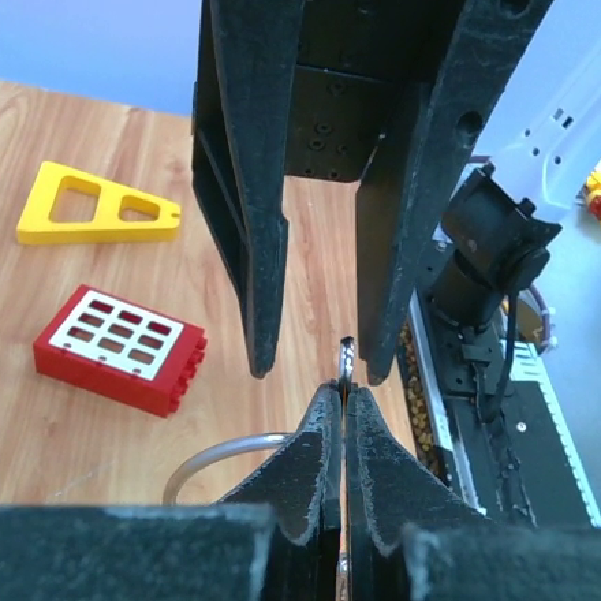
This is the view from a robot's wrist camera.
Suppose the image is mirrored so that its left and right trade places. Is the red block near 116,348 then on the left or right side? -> right
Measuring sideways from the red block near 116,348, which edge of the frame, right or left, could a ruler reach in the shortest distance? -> left
